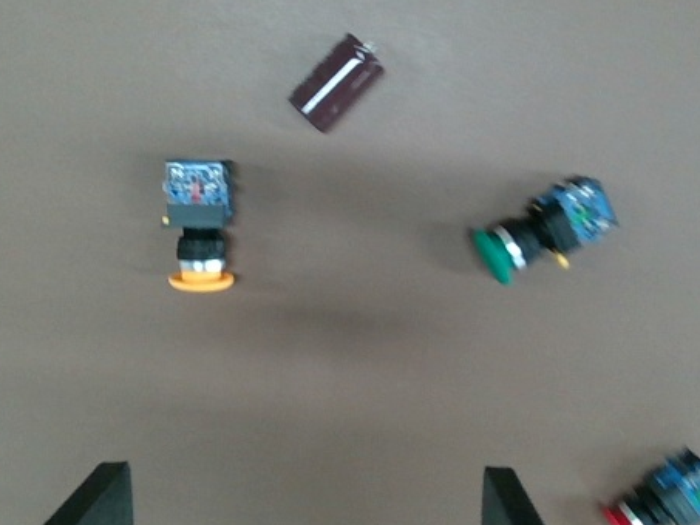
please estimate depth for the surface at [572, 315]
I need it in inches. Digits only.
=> 15.7
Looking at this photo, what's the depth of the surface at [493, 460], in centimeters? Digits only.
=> 42.7
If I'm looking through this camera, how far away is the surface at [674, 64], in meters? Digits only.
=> 0.355
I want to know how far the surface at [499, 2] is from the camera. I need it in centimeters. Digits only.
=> 34.6
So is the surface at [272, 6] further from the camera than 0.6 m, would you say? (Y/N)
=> N
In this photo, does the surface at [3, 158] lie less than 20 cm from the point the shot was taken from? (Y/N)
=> N
